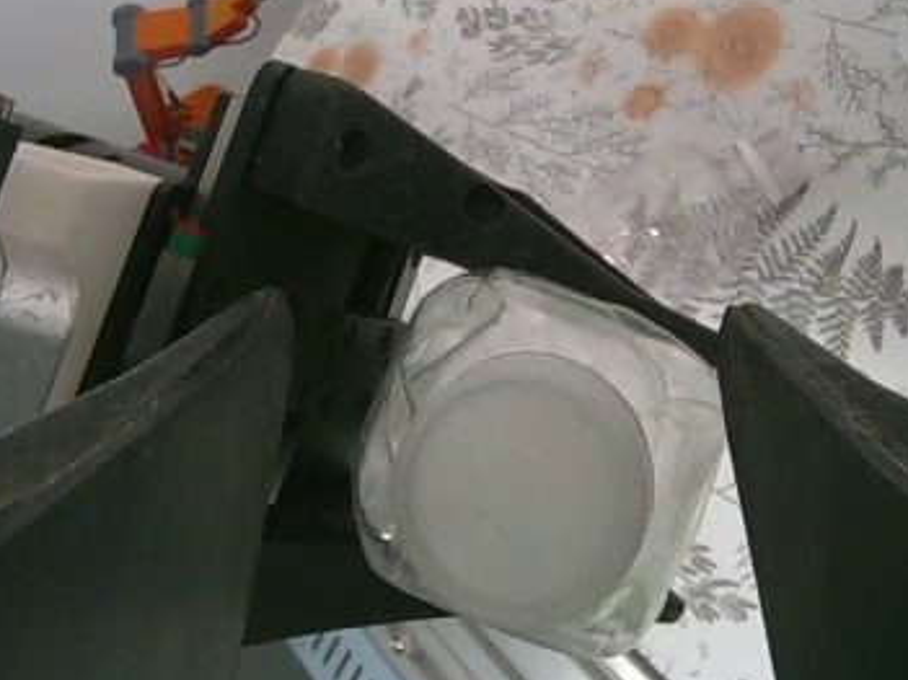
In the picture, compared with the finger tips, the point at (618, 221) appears higher.
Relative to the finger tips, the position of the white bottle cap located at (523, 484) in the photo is lower.
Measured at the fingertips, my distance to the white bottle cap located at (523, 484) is 0.03 m.
